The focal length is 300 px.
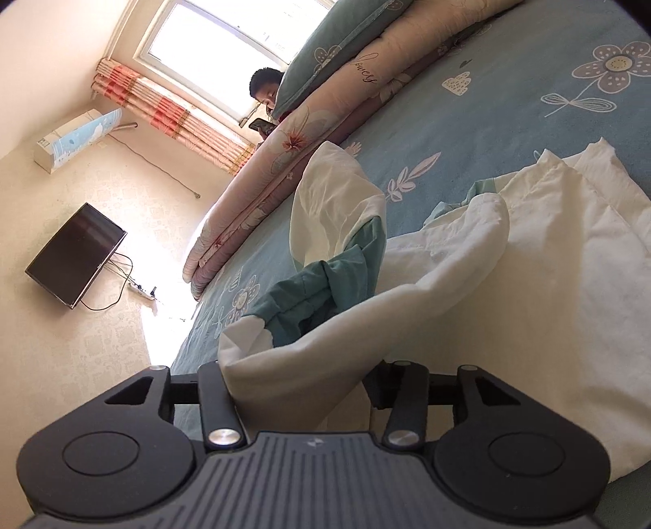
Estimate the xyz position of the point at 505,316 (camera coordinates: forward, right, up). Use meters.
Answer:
(0.171, 0.126, -0.024)

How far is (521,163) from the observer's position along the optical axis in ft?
0.863

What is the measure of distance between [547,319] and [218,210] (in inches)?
48.86

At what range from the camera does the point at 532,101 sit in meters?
0.279

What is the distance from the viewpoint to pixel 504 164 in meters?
0.286

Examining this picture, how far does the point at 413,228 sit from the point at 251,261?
25.96 inches

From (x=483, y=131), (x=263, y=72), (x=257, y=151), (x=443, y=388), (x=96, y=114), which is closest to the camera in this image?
(x=443, y=388)

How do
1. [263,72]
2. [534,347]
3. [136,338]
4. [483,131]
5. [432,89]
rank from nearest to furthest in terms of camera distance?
[534,347] → [483,131] → [432,89] → [263,72] → [136,338]

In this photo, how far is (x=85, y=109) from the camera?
199.8cm

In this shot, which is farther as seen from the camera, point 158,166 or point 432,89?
point 158,166

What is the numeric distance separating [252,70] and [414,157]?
2430 mm

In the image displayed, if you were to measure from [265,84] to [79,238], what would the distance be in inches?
60.87

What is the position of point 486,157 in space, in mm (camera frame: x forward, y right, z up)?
(318, 218, 156)

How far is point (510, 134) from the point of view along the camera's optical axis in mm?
296

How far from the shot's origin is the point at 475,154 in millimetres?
339

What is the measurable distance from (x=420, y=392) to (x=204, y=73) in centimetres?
300.9

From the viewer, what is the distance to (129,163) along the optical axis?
2232 millimetres

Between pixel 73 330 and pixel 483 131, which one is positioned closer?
pixel 483 131

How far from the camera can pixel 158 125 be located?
2.329 m

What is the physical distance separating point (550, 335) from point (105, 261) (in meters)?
2.177

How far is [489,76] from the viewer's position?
39.4 cm

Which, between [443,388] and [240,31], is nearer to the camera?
[443,388]

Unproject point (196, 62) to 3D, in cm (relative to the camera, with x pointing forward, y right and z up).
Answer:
(207.3, -106.9, 197.1)
